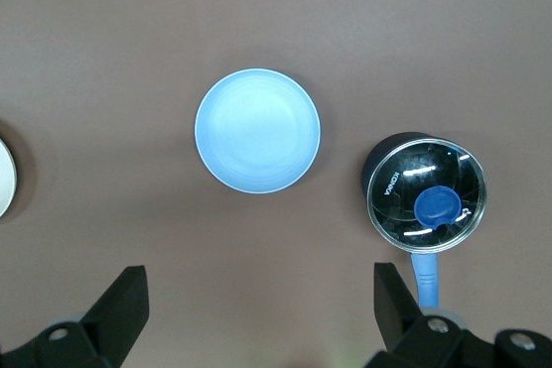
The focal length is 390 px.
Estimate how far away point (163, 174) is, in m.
0.648
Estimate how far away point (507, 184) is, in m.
0.627
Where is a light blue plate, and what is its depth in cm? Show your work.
Position in the image: (258, 132)
Edge pixels: (195, 130), (320, 130)
Apparent size = 320 - 195 = 125 px
Real size ≈ 20.1 cm
Depth = focal length * real size / apparent size = 390 * 20.1 / 125 = 62.7 cm
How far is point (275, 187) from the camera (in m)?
0.621
